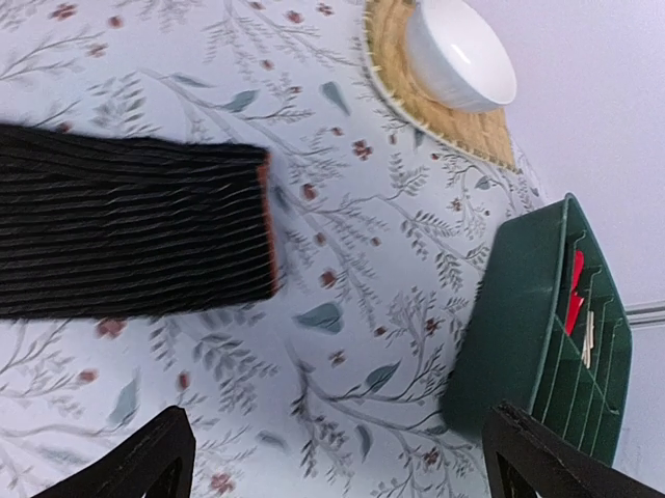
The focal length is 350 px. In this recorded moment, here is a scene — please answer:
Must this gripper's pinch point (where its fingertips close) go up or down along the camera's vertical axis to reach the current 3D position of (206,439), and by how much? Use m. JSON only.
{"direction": "down", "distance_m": 0.048}

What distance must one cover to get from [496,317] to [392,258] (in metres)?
0.100

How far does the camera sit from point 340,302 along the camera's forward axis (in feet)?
0.718

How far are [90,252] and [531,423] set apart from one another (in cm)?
17.9

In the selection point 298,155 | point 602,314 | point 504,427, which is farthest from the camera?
point 602,314

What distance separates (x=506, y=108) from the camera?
384 millimetres

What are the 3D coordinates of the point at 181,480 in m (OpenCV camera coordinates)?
(-0.046, 0.070, 0.083)

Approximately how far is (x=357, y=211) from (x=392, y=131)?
8.5 centimetres

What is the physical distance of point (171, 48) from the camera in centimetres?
18.5

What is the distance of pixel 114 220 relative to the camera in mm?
143

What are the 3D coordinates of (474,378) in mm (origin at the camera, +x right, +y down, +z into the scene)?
(103, 97, 235)

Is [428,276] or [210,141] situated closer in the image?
[210,141]

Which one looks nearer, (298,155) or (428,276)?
(298,155)

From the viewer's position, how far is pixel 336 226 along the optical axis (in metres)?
0.228

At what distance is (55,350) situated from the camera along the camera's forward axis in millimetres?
127

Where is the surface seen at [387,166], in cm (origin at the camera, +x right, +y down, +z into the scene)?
(4.0, -6.1, 26.3)

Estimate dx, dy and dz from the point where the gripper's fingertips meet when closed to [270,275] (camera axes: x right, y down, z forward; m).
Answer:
(-0.035, -0.037, 0.094)

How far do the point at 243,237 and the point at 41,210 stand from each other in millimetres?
105

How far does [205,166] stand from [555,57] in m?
0.379

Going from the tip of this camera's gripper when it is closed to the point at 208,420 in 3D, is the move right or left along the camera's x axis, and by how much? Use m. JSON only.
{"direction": "left", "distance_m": 0.067}

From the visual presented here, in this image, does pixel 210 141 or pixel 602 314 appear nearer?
pixel 210 141

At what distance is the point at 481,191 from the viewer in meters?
0.332

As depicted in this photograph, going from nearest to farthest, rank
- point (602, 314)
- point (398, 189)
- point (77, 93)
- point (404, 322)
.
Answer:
point (77, 93) < point (404, 322) < point (398, 189) < point (602, 314)

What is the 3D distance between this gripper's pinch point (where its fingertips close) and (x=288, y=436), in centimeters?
10.9

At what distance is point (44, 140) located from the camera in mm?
131

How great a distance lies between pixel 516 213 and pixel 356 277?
0.246 m

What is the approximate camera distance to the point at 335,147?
23.9 cm
